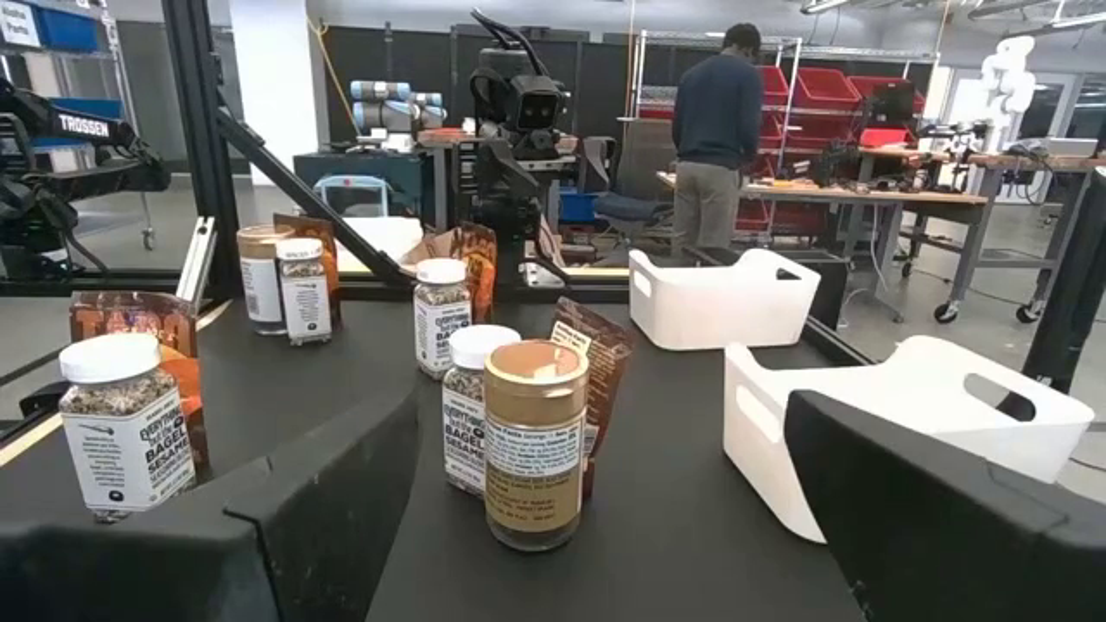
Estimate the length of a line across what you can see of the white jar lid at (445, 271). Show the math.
True size: about 4.3 cm
Opposite edges: (417, 271), (465, 271)
Size in the image = 465 - 417 = 48 px
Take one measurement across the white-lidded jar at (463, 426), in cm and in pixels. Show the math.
True size: about 11.2 cm
Opposite edges: (450, 483), (489, 325)
Size in the image = sqrt((489 - 450)^2 + (483 - 325)^2) = 163 px
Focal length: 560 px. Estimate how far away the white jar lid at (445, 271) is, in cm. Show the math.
Distance from the camera = focal length * true size / size in the image = 560 * 4.3 / 48 = 50.2 cm
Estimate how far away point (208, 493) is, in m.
0.064
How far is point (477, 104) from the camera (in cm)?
64.7
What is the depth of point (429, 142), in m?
2.674
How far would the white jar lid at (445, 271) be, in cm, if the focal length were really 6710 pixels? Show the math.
Distance from the camera = focal length * true size / size in the image = 6710 * 4.3 / 48 = 601.1 cm
